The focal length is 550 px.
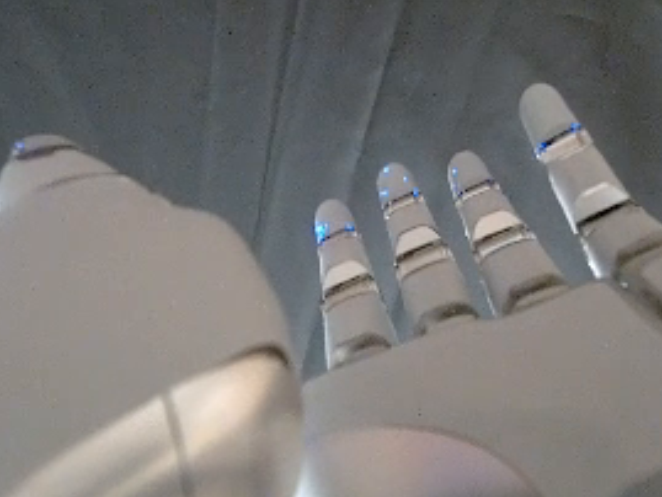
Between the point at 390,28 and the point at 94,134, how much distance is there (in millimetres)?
406

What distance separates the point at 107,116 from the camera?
0.686 metres

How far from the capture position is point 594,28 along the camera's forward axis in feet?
1.478

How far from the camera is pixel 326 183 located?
592 millimetres

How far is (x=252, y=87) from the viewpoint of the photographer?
590 mm

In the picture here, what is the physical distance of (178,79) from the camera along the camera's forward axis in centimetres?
62.6

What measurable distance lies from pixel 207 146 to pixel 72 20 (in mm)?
219

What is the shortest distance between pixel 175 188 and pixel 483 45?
395 millimetres

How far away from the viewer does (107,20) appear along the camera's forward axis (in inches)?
25.16

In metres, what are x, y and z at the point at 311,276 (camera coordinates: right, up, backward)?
(-0.020, -0.028, -0.641)

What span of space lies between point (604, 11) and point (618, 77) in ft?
0.180

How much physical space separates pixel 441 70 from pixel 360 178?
13.4 cm

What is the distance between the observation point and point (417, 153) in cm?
54.2

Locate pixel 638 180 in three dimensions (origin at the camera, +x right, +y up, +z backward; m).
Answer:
(0.281, 0.057, -0.474)

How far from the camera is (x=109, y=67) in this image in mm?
661

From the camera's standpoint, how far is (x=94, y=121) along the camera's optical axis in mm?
697

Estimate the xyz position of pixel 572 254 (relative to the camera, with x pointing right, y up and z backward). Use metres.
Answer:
(0.233, -0.004, -0.512)
